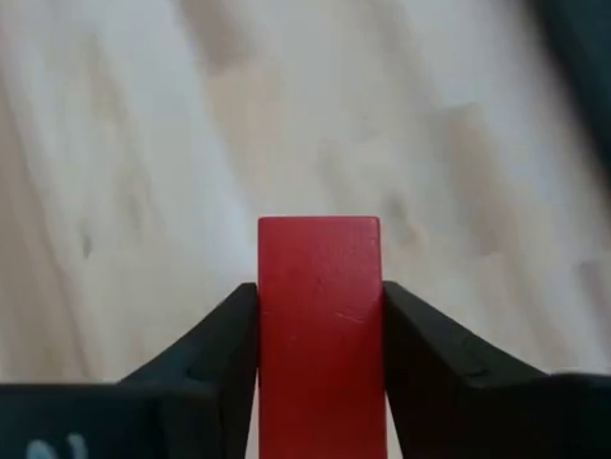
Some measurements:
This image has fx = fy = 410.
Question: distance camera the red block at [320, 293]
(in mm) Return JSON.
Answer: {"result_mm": 95}

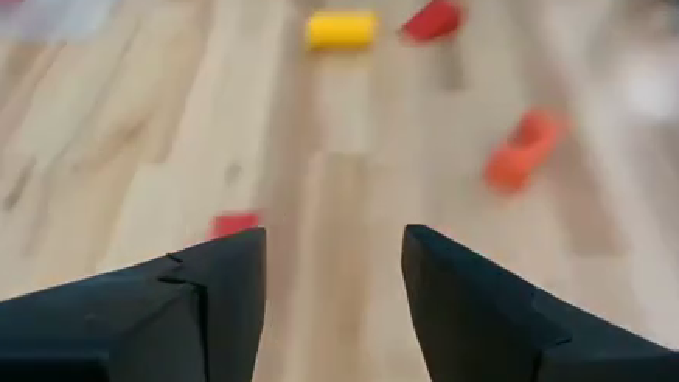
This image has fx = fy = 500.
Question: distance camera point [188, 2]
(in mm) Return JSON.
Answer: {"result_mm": 498}

